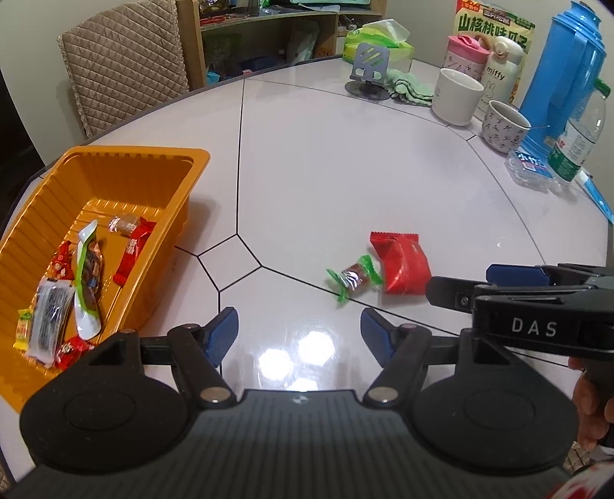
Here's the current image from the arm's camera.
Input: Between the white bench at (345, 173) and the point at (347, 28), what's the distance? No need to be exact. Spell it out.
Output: one thousand one hundred eleven millimetres
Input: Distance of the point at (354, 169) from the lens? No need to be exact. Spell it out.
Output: three hundred thirty-six millimetres
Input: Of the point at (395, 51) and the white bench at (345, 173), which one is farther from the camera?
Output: the point at (395, 51)
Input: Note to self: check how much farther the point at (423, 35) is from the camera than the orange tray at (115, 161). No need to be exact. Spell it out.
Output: six hundred sixty-four millimetres
